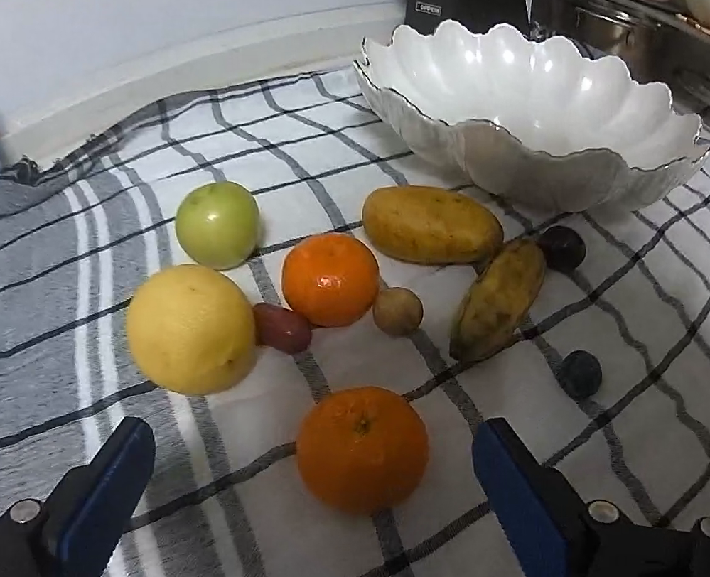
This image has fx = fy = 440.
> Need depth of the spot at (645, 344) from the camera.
19.9 centimeters
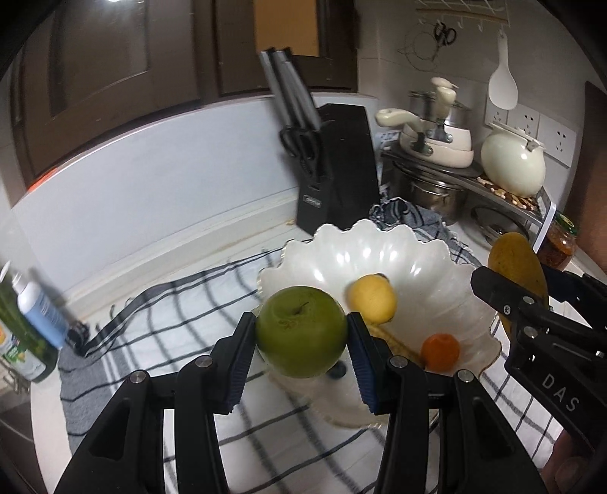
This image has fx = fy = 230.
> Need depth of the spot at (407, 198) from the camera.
45.3 centimeters
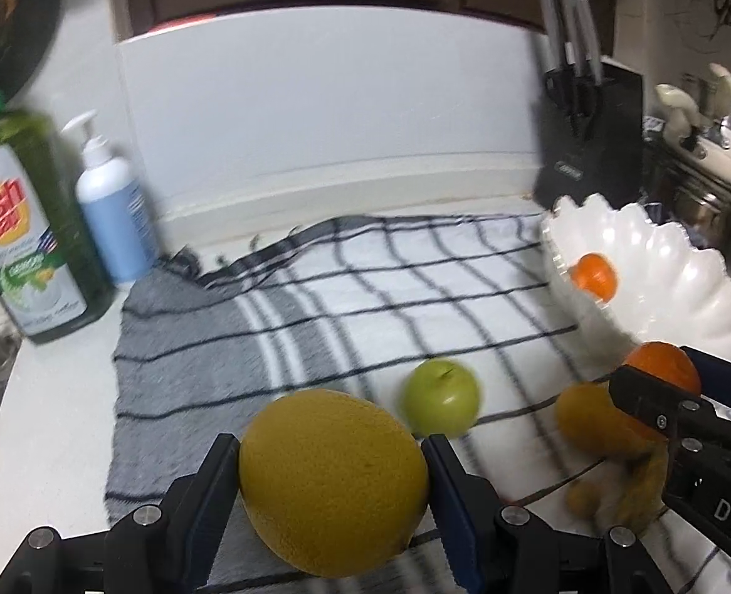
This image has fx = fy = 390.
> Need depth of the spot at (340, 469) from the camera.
8.6 centimeters
